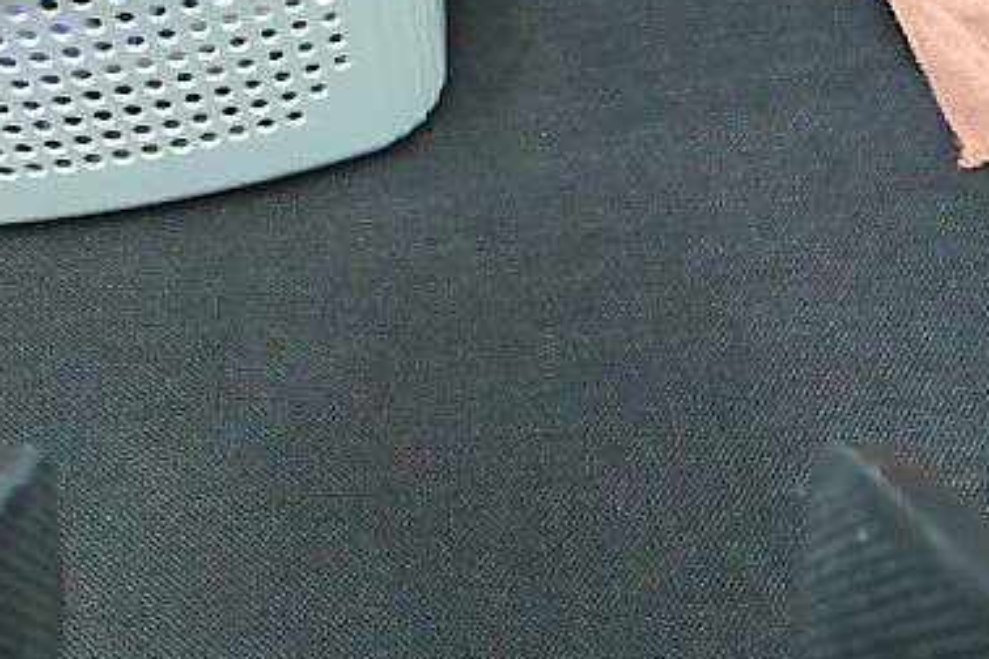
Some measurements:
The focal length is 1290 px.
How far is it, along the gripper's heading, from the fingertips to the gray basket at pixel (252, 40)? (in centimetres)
Estimated 30.4 centimetres.
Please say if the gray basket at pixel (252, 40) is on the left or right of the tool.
From what I can see, left.
